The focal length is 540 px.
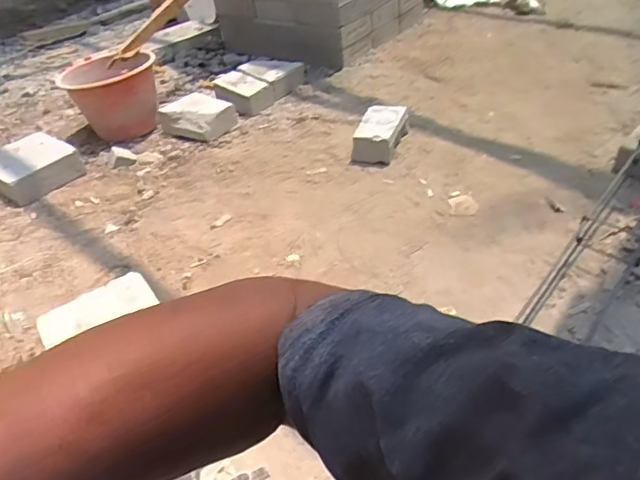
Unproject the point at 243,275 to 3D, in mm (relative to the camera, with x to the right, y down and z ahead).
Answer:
(-156, 71, 1090)

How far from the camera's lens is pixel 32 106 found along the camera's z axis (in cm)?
177.2

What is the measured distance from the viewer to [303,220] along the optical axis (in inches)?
47.96

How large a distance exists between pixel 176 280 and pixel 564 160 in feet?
3.394

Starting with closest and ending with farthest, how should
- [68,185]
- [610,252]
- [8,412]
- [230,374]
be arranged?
[8,412] < [230,374] < [610,252] < [68,185]

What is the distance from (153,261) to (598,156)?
1.090 metres

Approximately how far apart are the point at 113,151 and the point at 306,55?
2.332 ft

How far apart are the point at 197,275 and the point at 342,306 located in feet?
2.935

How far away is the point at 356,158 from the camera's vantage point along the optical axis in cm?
137.9

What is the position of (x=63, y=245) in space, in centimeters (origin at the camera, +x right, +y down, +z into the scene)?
(-57.7, 1.2, 122.0)

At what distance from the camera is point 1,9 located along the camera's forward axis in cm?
227.7

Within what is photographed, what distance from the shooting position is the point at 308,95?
170.9cm

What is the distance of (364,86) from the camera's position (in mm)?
1734

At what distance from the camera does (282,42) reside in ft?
5.987

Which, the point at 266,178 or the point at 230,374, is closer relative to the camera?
the point at 230,374

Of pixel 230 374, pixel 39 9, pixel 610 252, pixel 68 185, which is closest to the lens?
pixel 230 374

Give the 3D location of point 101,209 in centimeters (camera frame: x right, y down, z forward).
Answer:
(-53.3, -7.5, 131.5)

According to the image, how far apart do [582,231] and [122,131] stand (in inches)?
48.48

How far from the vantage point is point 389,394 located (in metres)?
0.197

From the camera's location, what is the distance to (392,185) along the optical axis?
4.217ft

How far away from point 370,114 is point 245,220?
0.460 meters

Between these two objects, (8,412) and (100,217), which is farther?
(100,217)

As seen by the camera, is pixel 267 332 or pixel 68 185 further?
pixel 68 185
